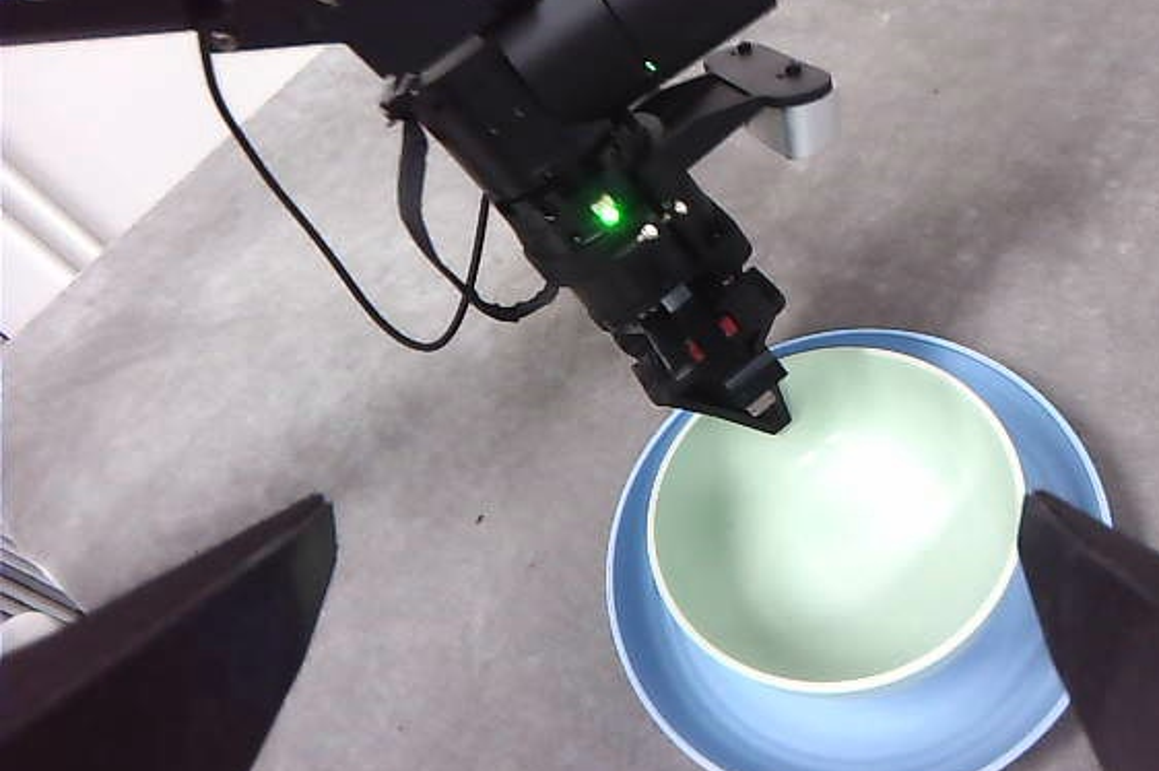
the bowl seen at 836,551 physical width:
14 cm
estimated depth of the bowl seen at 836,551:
37 cm
